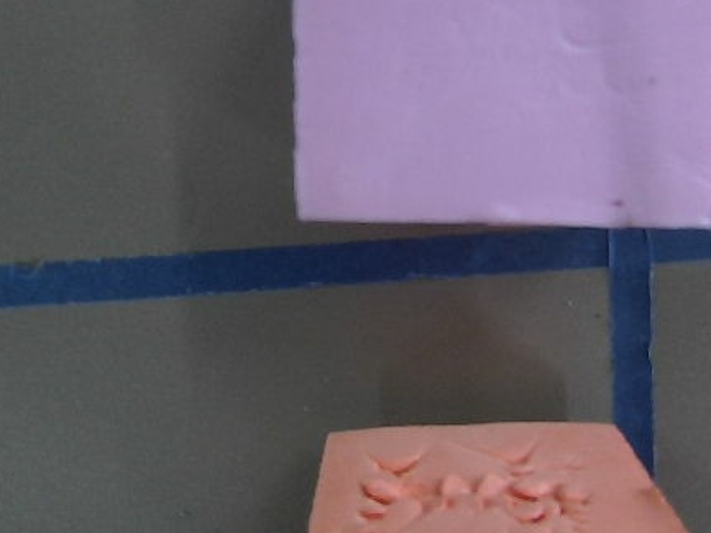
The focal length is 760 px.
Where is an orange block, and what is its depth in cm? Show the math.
Pixel: (499, 522)
Edges: (311, 515), (677, 515)
Size in pixels = 677 - 311 = 366 px
Real size: about 6.0 cm
Depth = focal length * real size / size in pixels = 760 * 6.0 / 366 = 12.5 cm
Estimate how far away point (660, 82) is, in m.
0.109
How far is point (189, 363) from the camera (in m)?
0.173
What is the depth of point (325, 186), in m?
0.110
